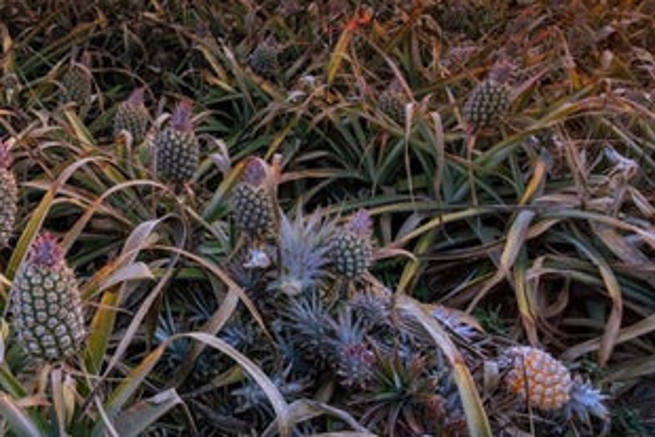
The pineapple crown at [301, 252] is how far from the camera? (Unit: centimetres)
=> 190.4 centimetres.
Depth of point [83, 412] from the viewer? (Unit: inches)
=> 63.4 inches.
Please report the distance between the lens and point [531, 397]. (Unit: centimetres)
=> 184.2 centimetres.
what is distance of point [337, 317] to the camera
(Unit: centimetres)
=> 188.8 centimetres.
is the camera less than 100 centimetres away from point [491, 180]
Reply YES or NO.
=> NO.
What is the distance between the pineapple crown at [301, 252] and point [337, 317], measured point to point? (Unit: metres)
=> 0.140 metres.
